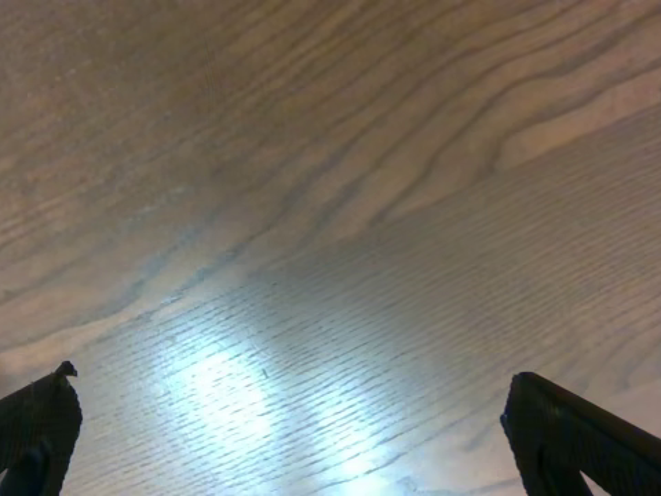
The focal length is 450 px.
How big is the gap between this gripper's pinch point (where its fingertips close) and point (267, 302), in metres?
0.180

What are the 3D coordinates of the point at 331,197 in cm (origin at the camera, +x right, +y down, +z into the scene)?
(0.0, -2.9, 26.0)

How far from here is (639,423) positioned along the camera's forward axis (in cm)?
33.4

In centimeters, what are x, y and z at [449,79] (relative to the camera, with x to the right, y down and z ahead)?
(6.5, -9.3, 25.2)

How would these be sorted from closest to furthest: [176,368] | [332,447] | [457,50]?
[457,50], [176,368], [332,447]

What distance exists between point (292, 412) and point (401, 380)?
7.5 cm

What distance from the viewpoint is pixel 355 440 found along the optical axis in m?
0.308

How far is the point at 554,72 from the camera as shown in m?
0.259

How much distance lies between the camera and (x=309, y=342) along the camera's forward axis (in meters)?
0.284

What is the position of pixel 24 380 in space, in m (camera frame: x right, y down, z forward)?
(-0.194, 0.084, 0.264)

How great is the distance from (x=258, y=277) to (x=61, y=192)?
0.402 feet

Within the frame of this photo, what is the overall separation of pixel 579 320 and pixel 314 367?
0.572 ft

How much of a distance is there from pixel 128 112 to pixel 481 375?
0.272m

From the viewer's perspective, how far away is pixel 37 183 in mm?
235

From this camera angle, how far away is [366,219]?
0.875 ft

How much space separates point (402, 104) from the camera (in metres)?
0.252

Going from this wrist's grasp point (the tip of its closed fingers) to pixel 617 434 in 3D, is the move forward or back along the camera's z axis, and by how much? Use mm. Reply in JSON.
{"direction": "back", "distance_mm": 22}

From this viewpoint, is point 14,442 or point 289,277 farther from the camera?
point 289,277

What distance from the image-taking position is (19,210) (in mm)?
238

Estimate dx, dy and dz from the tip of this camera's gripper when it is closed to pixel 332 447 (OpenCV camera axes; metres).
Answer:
(0.010, 0.102, 0.213)

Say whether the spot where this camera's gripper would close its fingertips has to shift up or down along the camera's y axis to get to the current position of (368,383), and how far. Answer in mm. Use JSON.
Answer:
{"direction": "down", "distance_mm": 55}

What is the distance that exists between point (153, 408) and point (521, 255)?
0.829 feet

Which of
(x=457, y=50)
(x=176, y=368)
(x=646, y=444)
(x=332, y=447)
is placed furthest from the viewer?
(x=332, y=447)

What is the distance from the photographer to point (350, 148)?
0.834 ft

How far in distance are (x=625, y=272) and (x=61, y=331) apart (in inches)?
14.00

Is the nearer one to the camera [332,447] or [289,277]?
[289,277]

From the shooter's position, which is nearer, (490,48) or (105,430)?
(490,48)
